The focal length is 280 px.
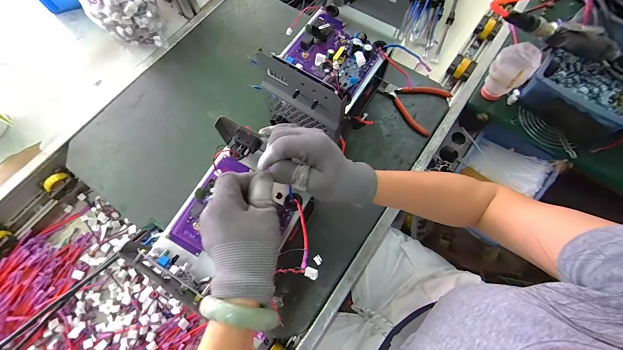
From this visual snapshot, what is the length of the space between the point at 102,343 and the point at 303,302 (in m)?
0.38

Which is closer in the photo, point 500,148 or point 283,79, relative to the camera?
point 283,79

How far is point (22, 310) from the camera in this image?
1.730ft

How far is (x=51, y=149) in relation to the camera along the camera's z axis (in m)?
0.58

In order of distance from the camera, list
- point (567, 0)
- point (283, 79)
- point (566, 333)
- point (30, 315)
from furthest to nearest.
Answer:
point (567, 0)
point (30, 315)
point (283, 79)
point (566, 333)

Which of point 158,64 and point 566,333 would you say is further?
point 158,64

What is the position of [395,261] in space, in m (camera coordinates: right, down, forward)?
(0.176, 0.180, 0.591)

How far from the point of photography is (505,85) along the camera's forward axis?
528 mm

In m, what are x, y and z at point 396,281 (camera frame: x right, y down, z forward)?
(0.171, 0.215, 0.572)

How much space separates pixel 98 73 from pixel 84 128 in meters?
0.15

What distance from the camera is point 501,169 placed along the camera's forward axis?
616 millimetres

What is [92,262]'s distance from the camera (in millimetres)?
574

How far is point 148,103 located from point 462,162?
0.68m

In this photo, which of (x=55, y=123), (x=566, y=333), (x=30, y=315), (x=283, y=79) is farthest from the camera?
(x=55, y=123)

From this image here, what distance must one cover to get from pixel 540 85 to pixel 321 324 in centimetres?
58.8

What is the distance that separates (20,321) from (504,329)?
76.8 centimetres

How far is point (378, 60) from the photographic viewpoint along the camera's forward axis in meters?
0.47

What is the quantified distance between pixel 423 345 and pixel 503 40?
69.8 cm

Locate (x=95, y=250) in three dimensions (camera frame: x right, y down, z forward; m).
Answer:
(-0.442, 0.156, 0.582)

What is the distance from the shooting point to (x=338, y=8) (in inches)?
20.08

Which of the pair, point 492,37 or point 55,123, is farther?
point 492,37

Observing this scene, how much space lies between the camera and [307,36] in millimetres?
453

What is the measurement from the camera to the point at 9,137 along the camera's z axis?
0.59 m
